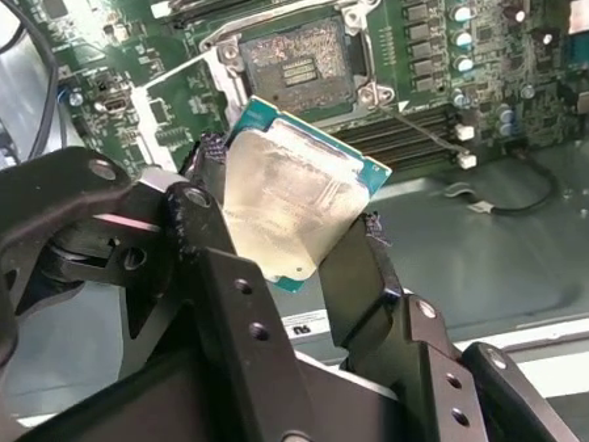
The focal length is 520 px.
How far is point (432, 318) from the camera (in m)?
0.117
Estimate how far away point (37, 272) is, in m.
0.098
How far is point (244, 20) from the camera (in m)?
0.286
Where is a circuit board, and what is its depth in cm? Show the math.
Pixel: (354, 25)
Edge pixels: (54, 47), (571, 47)
Size in the image = 571 - 54 = 517 px
Physical size: about 29.4 cm
Depth = focal length * physical size / size in the image = 520 * 29.4 / 517 = 29.6 cm
